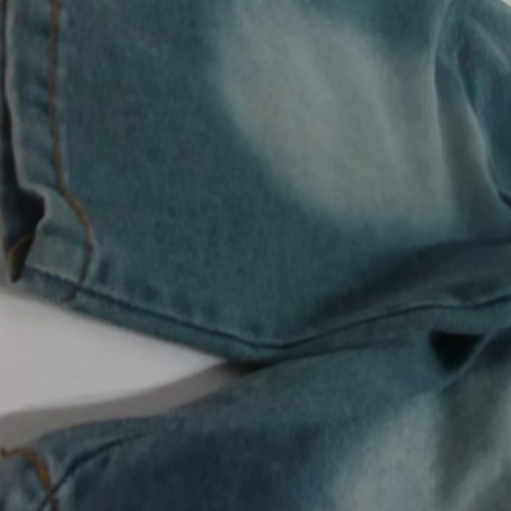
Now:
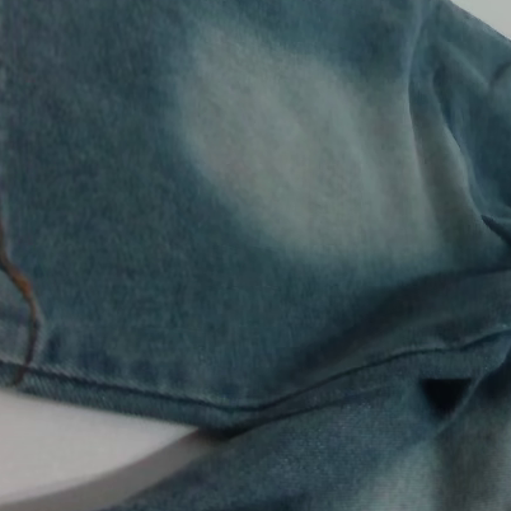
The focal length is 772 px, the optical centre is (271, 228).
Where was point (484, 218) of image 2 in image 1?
[500, 192]
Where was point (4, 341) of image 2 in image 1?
[62, 259]
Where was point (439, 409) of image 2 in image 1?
[447, 364]
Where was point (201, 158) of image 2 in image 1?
[239, 111]
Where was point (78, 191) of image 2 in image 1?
[127, 130]
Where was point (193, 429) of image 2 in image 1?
[221, 360]
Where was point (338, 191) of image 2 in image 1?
[364, 154]
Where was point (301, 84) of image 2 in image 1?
[335, 49]
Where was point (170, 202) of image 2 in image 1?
[210, 150]
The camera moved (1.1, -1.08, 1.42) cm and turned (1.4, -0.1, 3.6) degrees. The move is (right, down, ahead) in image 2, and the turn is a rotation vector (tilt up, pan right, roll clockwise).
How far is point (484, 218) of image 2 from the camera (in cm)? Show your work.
Same point in image 1: (500, 192)
Lens distortion: small
With the camera's turn undone = (500, 192) rotated by (-1.4, 0.1, -3.6) degrees = (499, 197)
Disparity in y = 197 - 218 = -21 px
Pixels from centre = 197 - 228 = -31 px
Depth = (focal length × move down - pixels from centre × move ahead) / disparity = (772 × (-1.08) - (-31) × 1.42) / (-21) = (-833.76 - (-44.02)) / (-21) = -789.74 / (-21) = 37.6 cm
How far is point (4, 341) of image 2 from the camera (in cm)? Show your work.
Same point in image 1: (62, 259)
Lens distortion: small
With the camera's turn undone = (62, 259) rotated by (-1.4, 0.1, -3.6) degrees = (66, 291)
Disparity in x = 66 - 4 = 62 px
Pixels from centre = 66 - 271 = -205 px
Depth = (focal length × move right - pixels from centre × move ahead) / disparity = (772 × 1.1 - (-205) × 1.42) / 62 = (849.2 - (-291.1)) / 62 = 1140.3 / 62 = 18.4 cm
